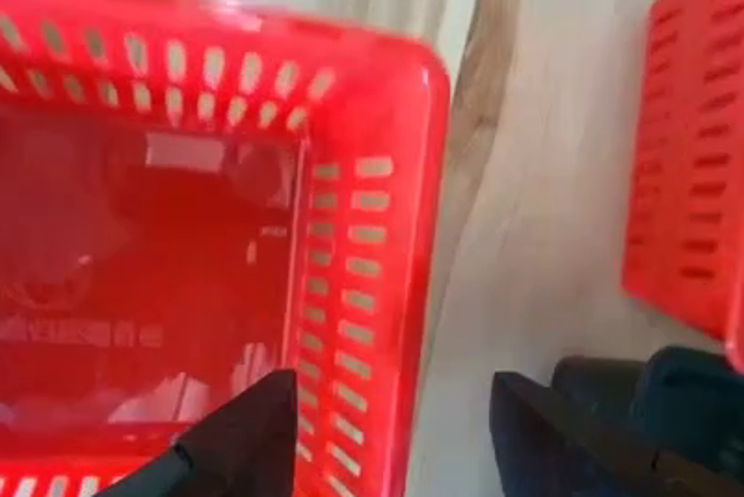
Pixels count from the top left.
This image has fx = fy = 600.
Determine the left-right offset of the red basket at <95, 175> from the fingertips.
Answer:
Approximately 7.3 cm left.
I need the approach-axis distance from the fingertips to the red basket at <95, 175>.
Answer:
Looks like 5.1 cm.
